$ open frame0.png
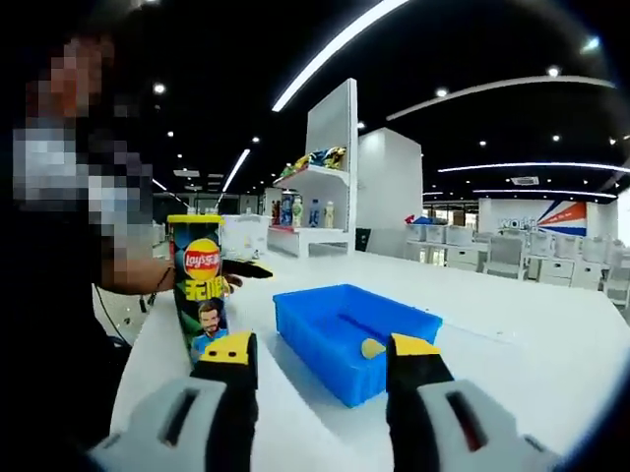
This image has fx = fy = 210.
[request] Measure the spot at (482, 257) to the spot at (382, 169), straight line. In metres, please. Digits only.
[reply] 1.9
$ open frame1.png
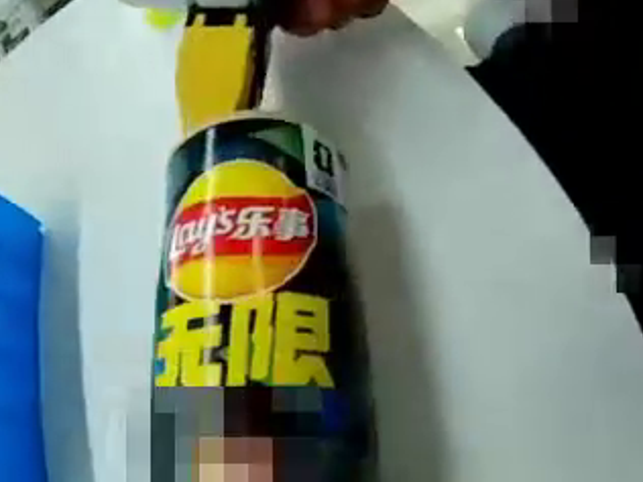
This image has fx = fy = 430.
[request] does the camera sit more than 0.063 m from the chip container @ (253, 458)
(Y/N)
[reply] Y
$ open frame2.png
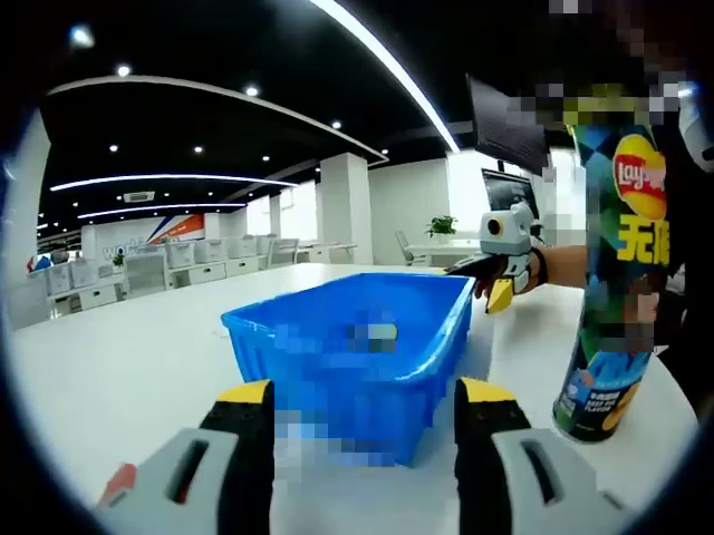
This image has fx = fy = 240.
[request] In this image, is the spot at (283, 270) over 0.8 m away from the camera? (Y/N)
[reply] Y
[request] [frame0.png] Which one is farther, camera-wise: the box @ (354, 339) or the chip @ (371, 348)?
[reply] box
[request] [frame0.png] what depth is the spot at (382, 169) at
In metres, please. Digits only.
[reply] 2.9
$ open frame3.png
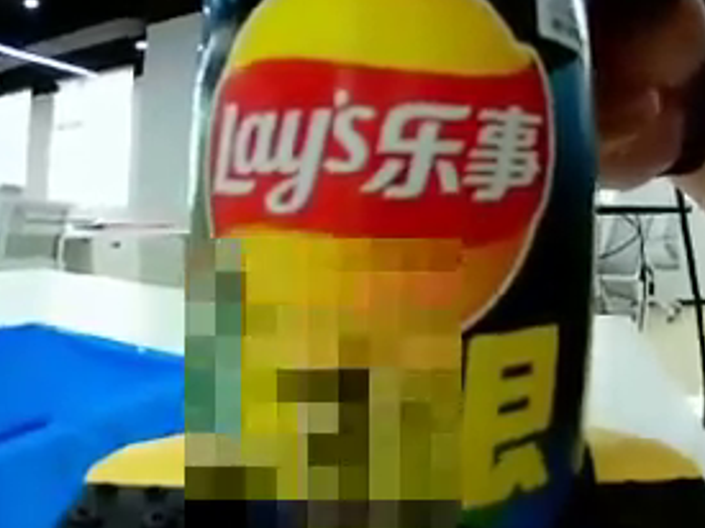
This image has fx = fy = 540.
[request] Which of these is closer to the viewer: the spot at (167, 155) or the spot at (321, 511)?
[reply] spot at (321, 511)
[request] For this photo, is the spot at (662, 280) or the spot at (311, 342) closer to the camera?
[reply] spot at (311, 342)
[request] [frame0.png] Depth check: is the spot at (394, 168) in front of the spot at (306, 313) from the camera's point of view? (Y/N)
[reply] N
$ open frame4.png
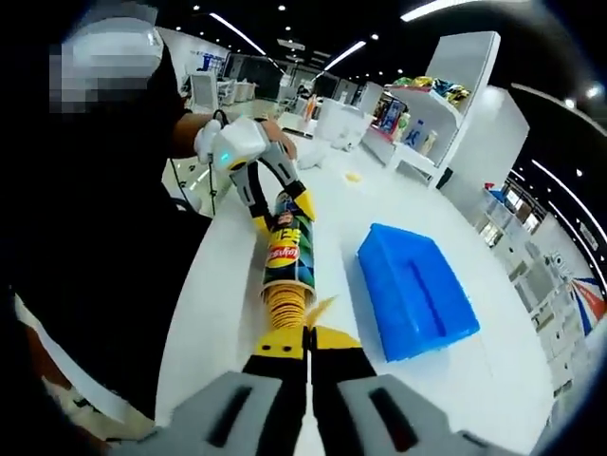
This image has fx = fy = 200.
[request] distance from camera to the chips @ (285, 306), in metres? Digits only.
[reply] 0.2
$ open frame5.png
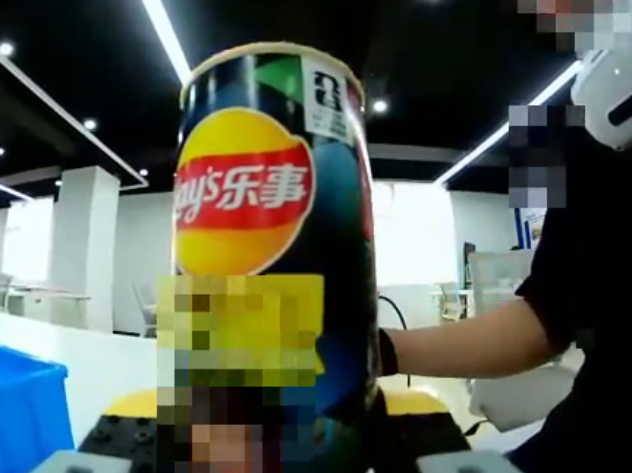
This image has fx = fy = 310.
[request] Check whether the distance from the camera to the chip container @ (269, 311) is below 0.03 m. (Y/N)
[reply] N
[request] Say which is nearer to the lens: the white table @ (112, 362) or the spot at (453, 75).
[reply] white table @ (112, 362)
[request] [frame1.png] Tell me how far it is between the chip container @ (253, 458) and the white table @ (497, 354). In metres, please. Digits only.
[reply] 0.1
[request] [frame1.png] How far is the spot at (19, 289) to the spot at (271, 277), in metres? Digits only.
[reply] 0.2
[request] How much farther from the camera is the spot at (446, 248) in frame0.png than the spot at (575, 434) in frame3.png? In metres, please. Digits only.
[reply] 2.1
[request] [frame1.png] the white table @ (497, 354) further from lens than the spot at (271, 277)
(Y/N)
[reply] Y
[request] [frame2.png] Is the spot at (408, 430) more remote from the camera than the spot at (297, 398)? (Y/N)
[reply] N
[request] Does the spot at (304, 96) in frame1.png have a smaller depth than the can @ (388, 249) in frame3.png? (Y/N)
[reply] N
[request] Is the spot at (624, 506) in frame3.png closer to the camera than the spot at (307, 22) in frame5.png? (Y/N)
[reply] Y
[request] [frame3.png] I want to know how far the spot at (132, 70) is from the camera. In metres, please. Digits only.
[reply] 4.9
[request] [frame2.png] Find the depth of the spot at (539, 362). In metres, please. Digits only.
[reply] 0.2
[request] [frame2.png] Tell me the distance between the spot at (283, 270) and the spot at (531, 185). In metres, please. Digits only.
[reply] 1.3
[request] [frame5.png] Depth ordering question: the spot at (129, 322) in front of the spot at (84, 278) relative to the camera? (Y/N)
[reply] N
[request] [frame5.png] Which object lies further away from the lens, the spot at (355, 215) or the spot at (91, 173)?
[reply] spot at (91, 173)
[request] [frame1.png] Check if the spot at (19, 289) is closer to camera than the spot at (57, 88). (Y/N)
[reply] Y
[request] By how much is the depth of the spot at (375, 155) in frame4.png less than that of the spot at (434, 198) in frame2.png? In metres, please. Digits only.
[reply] 3.3
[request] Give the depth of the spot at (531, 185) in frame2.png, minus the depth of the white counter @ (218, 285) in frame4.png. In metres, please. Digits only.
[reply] 0.7
